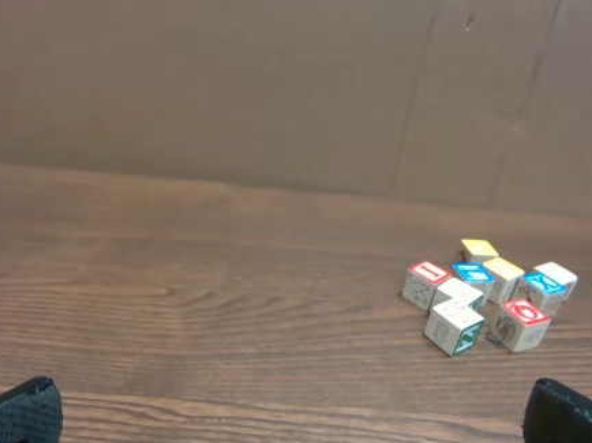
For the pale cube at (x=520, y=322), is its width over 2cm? Yes
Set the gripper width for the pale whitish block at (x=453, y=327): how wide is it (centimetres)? Best guess: 4.5cm.
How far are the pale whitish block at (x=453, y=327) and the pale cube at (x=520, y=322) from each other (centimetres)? I'd say 6.0cm.
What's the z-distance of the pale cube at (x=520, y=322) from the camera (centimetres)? I'd say 35.9cm.
